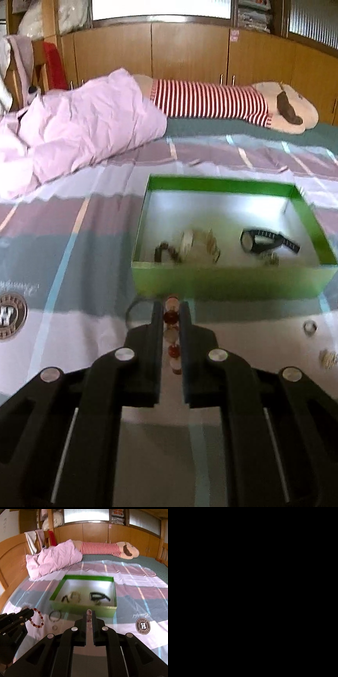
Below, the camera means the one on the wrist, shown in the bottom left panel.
Estimate how far from the lens the surface at (x=109, y=531) is.
(1) 89 cm (2) 42 cm
Answer: 1
Along the viewing direction, how far away is the surface at (x=82, y=610)?
(1) 21 cm (2) 9 cm (3) 14 cm (4) 31 cm
Answer: 4
Tell me the distance from the camera to the surface at (x=122, y=588).
(1) 87 cm (2) 21 cm (3) 43 cm
Answer: 3
How far into the scene is the surface at (x=75, y=616), counting from the camera?
(1) 34 cm (2) 51 cm
Answer: 1
Calculate the distance from the surface at (x=106, y=527) to the surface at (x=75, y=616).
(1) 585 cm (2) 125 cm (3) 271 cm (4) 1267 cm
Answer: 2
What distance is the surface at (x=92, y=656) from the camera at?
(1) 21 cm (2) 13 cm (3) 8 cm (4) 5 cm
Answer: 1
camera to the surface at (x=106, y=527) distance pls
(1) 86 cm (2) 61 cm (3) 31 cm (4) 43 cm
Answer: 1
